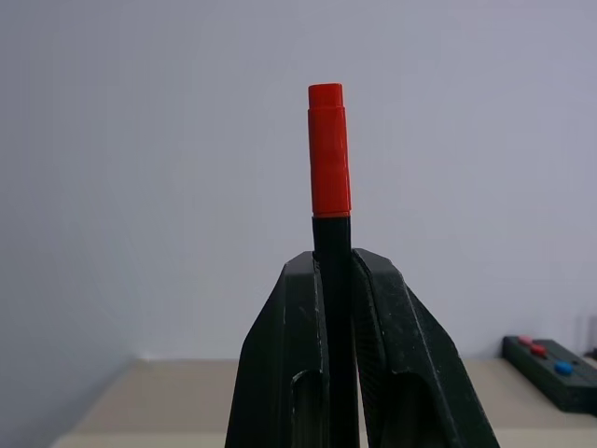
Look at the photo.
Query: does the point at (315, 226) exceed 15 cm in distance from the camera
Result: no
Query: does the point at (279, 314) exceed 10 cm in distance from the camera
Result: no
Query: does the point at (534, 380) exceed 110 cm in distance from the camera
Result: no
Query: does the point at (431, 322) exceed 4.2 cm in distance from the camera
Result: yes
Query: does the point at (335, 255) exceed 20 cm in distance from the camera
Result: no
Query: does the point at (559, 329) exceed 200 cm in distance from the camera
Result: no
